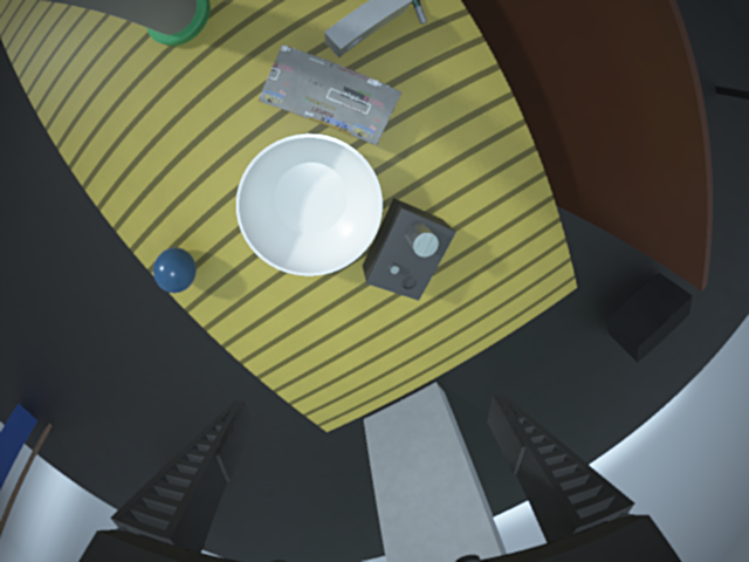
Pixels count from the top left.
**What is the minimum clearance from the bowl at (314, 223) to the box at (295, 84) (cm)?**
Around 1.6 cm.

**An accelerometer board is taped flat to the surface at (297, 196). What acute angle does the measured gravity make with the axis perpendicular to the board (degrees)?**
Around 0°.

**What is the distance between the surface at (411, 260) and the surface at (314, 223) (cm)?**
Around 14.3 cm.

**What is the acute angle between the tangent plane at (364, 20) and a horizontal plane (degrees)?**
Around 1°.

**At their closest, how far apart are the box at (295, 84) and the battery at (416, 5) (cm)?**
Around 10.6 cm.

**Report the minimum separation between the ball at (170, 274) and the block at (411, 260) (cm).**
Around 24.7 cm.

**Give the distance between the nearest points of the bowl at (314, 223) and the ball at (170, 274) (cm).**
Around 10.2 cm.

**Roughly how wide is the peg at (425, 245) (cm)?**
Around 3.0 cm.

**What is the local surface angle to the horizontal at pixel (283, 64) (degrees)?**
Around 0°.

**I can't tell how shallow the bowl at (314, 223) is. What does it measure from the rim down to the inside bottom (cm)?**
Around 5.2 cm.

